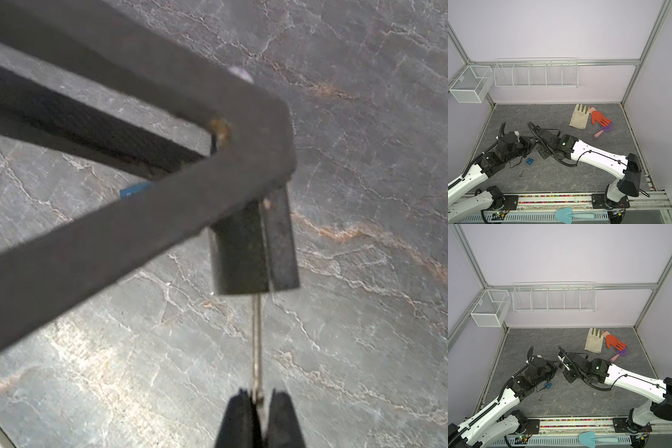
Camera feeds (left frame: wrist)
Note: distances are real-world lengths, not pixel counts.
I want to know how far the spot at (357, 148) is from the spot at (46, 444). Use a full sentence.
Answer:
Measured in 3D, the distance from the spot at (357, 148) to the spot at (46, 444) is 308 mm.
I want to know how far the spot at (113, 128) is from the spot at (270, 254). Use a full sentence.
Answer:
Measured in 3D, the distance from the spot at (113, 128) to the spot at (270, 254) is 50 mm.
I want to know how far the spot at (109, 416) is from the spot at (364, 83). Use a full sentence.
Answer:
Measured in 3D, the distance from the spot at (109, 416) to the spot at (364, 83) is 310 mm.
